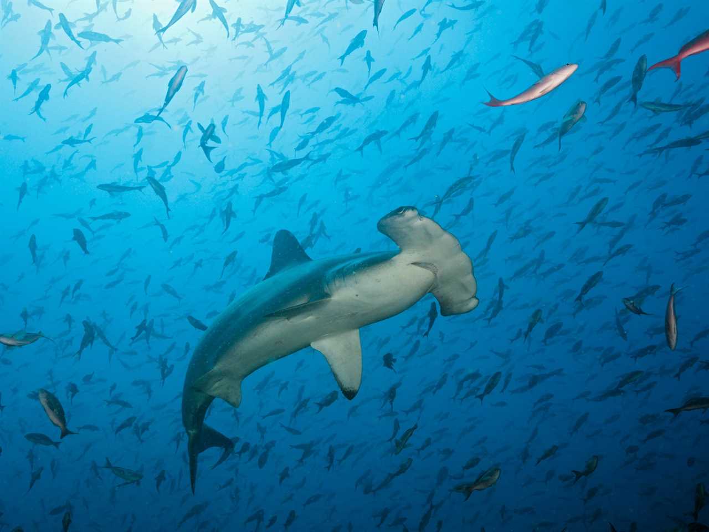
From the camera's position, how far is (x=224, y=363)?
12.4ft

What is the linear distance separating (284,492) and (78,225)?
33.5 m

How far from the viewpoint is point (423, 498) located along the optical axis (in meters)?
30.2

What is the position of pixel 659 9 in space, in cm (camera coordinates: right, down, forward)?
(971, -816, 1279)

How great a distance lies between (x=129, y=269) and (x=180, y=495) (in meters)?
20.9

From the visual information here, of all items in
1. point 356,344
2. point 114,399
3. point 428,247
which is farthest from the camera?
point 114,399

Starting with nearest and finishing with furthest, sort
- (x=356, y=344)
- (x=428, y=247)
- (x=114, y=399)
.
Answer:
(x=428, y=247) → (x=356, y=344) → (x=114, y=399)

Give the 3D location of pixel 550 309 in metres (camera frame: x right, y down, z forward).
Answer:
(7.05, 1.57, 14.49)

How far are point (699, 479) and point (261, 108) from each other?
28.5 meters

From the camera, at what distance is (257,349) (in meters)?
3.62

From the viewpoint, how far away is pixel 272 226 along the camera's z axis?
1571 inches

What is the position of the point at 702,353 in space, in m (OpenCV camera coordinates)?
(30.64, 7.68, 35.41)

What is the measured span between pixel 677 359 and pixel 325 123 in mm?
39132

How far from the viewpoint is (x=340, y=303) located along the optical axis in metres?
3.19

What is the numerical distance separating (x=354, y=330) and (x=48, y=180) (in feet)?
58.7

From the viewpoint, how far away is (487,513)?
2564cm

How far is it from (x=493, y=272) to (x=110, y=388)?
1629 cm

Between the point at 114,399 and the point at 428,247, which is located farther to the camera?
the point at 114,399

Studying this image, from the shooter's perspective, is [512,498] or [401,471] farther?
[512,498]

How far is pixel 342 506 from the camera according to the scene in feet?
104

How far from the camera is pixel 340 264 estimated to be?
10.8 ft

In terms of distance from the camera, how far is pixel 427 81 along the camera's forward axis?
28.3 m

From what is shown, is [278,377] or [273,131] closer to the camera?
[273,131]
